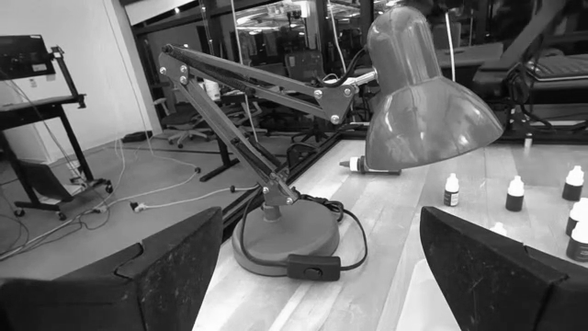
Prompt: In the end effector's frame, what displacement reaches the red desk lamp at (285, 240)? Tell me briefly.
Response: Roughly 0.024 metres to the left, 0.156 metres down and 0.224 metres forward.

